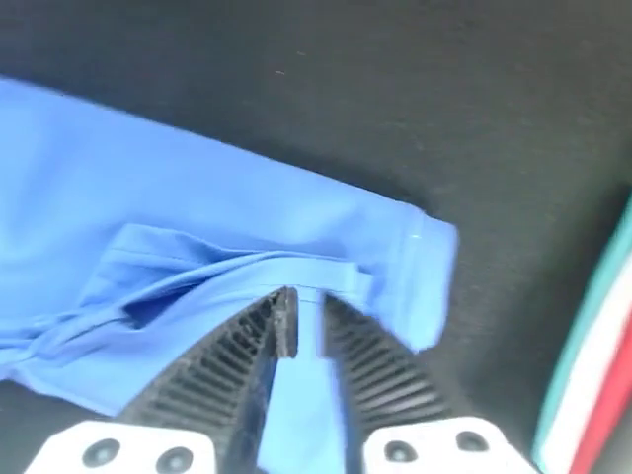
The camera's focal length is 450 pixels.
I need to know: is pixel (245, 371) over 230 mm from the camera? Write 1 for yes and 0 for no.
0
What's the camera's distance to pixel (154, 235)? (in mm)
Approximately 194 mm.
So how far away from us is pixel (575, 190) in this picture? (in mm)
Approximately 221 mm.
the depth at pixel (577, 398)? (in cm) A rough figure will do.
Approximately 21 cm.
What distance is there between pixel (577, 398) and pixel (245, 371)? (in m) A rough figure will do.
Approximately 0.19 m.
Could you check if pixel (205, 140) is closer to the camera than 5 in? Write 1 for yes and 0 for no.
0
